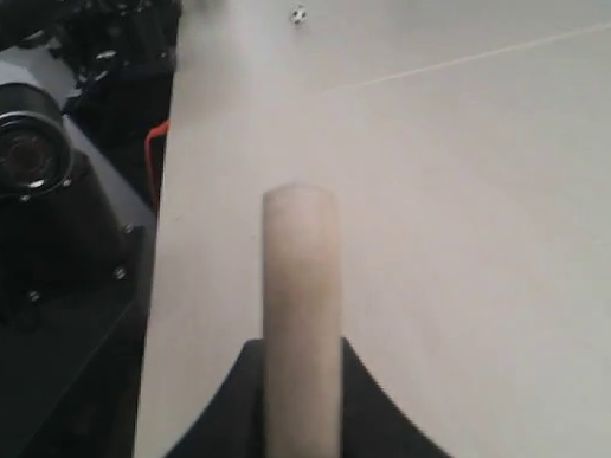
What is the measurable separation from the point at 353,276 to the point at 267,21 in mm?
1016

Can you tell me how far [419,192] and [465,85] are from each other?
0.275m

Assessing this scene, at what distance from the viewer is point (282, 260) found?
0.078 meters

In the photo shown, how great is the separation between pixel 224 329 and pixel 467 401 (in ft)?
0.600

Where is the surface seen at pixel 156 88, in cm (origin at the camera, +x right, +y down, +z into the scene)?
(-29.8, -28.3, 116.2)

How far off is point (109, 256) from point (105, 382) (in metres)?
0.100

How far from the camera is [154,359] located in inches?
16.76

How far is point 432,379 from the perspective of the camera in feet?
1.194

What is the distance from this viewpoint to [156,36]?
110.4cm

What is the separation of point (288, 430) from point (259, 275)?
41.2cm

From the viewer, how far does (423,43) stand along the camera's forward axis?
96.2cm

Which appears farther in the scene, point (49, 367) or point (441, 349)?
point (49, 367)

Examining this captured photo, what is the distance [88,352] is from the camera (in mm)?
423

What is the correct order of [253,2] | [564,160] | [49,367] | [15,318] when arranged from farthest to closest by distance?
[253,2] > [564,160] > [15,318] > [49,367]

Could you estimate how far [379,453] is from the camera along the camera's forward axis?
0.077 metres

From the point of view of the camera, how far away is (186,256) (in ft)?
1.762

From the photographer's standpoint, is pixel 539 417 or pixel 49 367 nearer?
pixel 539 417

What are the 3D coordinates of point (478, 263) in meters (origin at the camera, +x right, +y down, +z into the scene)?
(0.132, 0.026, 0.452)

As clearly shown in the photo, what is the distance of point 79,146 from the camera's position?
1332 millimetres

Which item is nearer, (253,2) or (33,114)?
(33,114)

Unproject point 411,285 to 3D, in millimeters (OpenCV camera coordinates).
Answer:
(80, 43, 445)

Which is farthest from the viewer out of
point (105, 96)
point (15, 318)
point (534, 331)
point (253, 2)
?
point (253, 2)

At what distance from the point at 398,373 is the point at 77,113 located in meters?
1.156
